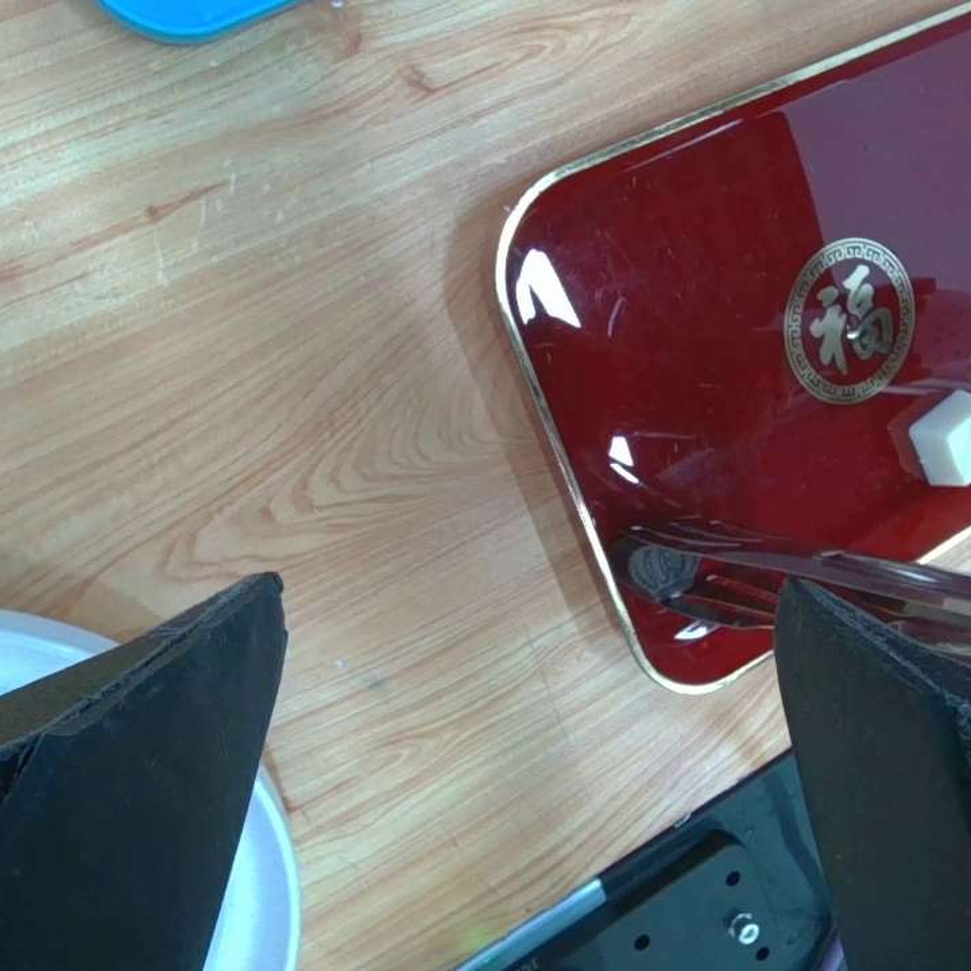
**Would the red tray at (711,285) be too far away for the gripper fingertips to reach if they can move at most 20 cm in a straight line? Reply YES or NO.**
NO

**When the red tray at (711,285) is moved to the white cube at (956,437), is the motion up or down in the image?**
Down

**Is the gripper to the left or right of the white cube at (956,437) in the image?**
Left

